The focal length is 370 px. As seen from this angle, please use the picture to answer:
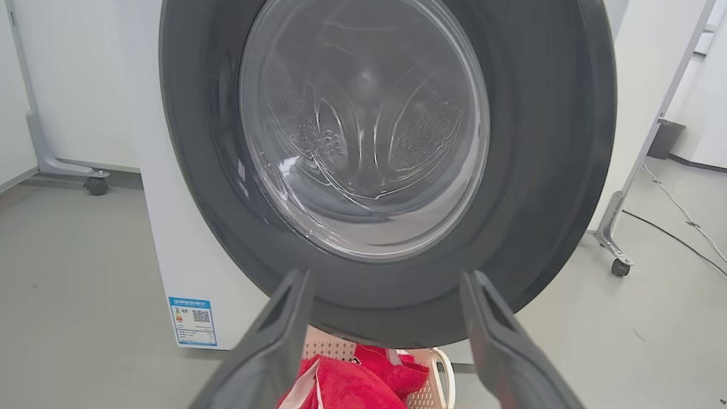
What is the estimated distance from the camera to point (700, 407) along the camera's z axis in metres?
0.547

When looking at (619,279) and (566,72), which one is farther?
(619,279)

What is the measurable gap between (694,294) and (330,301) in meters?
0.984

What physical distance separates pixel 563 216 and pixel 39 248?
909 mm

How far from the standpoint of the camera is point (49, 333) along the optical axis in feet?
1.895

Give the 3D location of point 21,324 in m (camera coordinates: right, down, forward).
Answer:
(-0.528, 0.185, 0.580)

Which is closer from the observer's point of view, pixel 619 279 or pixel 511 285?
pixel 511 285

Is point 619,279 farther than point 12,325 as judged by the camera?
Yes

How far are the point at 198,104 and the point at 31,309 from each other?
0.520 meters

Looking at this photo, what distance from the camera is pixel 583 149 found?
0.768ft

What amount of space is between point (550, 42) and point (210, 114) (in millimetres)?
303

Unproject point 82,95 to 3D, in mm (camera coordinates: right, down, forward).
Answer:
(-667, -260, 915)

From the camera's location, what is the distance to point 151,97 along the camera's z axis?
389 millimetres

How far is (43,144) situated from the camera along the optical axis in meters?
0.963

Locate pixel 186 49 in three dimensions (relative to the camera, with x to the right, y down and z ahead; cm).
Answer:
(-15.8, -13.9, 34.5)

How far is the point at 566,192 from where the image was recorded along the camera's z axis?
0.814 ft

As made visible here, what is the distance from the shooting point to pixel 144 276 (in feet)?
2.369

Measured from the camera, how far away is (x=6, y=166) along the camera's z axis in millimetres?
885

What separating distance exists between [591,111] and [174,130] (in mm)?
364

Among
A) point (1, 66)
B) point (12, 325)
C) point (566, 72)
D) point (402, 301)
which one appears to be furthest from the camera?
point (1, 66)

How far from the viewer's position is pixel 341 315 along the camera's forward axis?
372 millimetres

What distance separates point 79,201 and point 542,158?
102.1cm

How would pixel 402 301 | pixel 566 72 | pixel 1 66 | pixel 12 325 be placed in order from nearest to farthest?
pixel 566 72 → pixel 402 301 → pixel 12 325 → pixel 1 66
